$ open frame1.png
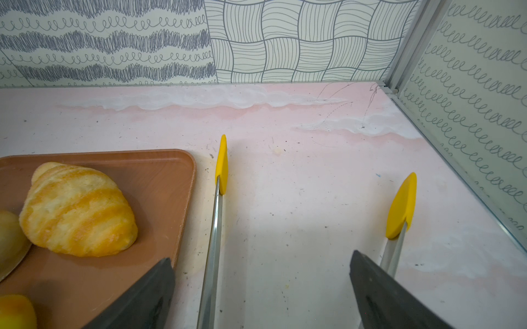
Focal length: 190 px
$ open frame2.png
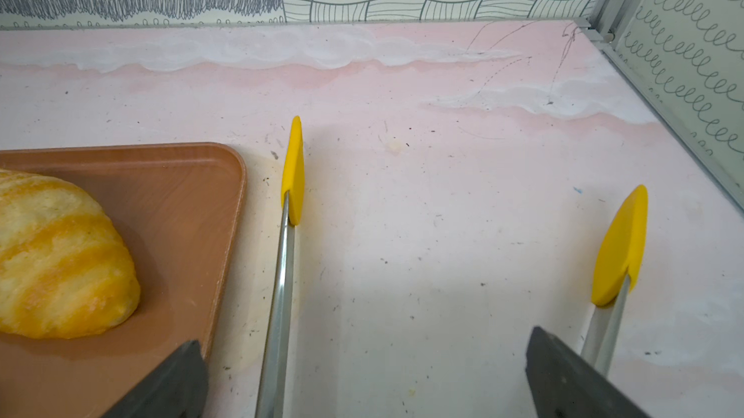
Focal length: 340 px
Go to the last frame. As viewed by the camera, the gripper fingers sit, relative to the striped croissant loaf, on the right.
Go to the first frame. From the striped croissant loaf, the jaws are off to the right as seen in the photo.
